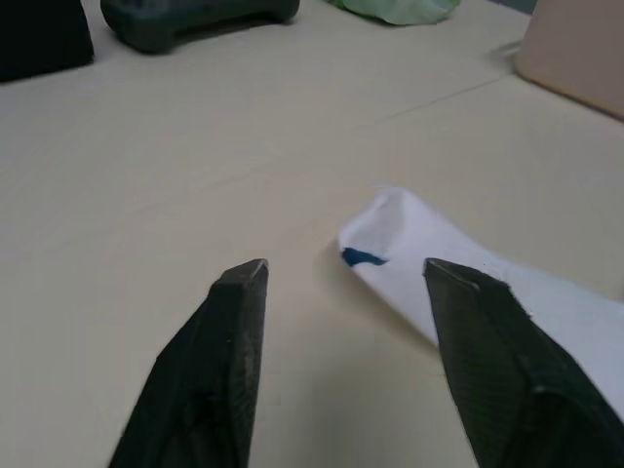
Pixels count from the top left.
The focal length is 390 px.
How far is it from the spot at 355,222 over to the spot at 245,292?
A. 7 cm
B. 4 cm
C. 13 cm
D. 23 cm

C.

How far is it from the spot at 482,57 over to the spot at 259,292?
A. 72 cm
B. 106 cm
C. 158 cm
D. 48 cm

D.

How far is it from the spot at 471,422 over to the spot at 239,344?
A. 1 cm
B. 2 cm
C. 5 cm

C.

